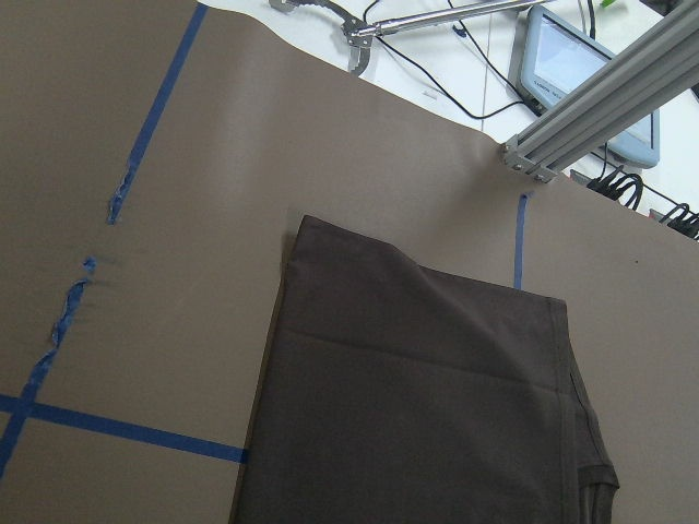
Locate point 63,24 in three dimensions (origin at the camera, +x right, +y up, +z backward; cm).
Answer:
(-24.9, 20.9, -43.9)

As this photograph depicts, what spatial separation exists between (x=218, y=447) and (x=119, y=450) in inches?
2.67

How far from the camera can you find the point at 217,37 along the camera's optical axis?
500 mm

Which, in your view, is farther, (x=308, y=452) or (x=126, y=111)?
(x=126, y=111)

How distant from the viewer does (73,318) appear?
0.367 meters

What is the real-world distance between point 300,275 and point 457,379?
17.8cm

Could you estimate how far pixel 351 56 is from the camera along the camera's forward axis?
0.706 metres

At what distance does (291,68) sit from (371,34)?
0.774 feet

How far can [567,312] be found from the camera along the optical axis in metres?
0.569

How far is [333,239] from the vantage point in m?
0.473

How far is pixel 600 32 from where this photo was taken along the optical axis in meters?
1.014

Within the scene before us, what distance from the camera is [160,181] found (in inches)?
16.83

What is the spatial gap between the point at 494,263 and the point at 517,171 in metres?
0.131

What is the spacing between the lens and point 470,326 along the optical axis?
507 millimetres

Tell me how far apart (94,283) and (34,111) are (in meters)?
0.151

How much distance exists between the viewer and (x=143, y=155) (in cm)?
42.9

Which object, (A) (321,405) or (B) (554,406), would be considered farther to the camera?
(B) (554,406)

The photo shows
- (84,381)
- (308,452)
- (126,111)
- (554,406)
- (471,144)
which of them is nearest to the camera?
(84,381)

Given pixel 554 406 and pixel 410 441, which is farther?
pixel 554 406

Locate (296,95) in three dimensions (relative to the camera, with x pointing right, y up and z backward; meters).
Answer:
(-0.054, 0.172, -0.516)

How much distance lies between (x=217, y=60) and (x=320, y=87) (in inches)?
4.17

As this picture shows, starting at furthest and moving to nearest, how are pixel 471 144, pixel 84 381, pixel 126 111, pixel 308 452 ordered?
1. pixel 471 144
2. pixel 126 111
3. pixel 308 452
4. pixel 84 381

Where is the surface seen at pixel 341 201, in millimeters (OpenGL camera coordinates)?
(-9, 62, -497)
